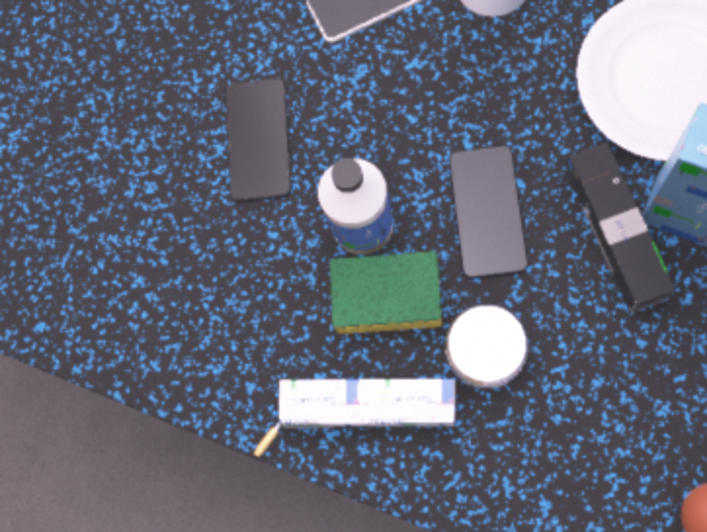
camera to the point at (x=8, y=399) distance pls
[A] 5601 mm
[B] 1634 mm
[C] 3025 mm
B
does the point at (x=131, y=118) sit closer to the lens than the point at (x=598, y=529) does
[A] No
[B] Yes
A
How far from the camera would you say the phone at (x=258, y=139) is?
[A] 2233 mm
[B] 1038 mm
B
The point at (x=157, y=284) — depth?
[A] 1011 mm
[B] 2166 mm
A
